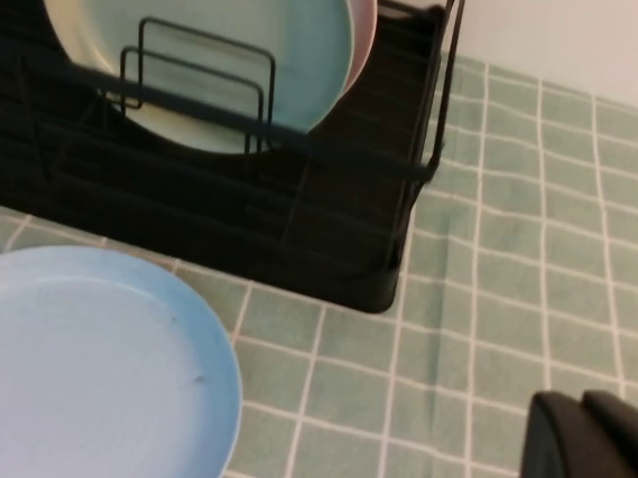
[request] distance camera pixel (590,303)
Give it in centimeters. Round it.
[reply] Around 46 centimeters.
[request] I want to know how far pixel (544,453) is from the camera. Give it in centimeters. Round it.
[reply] Looks like 10 centimeters.
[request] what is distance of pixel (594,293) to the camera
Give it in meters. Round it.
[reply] About 0.47 meters from the camera.
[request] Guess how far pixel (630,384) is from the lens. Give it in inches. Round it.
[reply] About 17 inches.
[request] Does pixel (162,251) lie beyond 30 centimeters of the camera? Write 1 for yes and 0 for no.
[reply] 1
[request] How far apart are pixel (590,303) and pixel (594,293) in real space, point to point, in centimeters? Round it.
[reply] Around 1 centimeter.
